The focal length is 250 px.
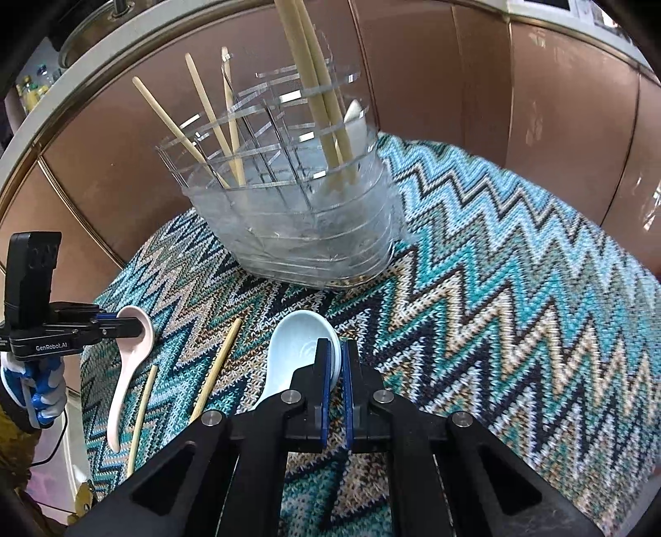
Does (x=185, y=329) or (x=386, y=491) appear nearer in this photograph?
(x=386, y=491)

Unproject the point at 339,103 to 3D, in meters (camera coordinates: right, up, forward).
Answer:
(0.001, 0.076, 0.089)

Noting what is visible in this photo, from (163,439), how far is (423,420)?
7.41 inches

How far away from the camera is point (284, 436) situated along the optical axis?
0.209ft

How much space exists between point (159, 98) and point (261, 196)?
31.7 centimetres

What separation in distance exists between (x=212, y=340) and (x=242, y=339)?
0.095ft

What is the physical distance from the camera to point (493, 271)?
161 millimetres

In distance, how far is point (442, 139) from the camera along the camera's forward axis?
0.54 meters

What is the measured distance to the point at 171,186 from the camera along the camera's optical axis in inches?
12.80

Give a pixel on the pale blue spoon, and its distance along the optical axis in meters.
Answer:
[296,351], 0.137 meters

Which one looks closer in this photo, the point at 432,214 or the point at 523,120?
the point at 432,214

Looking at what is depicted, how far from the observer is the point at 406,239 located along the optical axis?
19.8 centimetres

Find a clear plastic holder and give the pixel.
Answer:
(289, 215)

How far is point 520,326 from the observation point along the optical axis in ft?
0.43

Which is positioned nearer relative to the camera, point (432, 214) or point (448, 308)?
point (448, 308)

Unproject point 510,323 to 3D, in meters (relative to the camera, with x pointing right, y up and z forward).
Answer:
(0.112, -0.027, 0.135)

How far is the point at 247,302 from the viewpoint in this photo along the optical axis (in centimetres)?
19.5

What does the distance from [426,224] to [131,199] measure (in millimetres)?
422

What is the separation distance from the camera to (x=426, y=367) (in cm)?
13.5

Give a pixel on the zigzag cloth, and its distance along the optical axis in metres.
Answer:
(496, 289), 0.152 metres
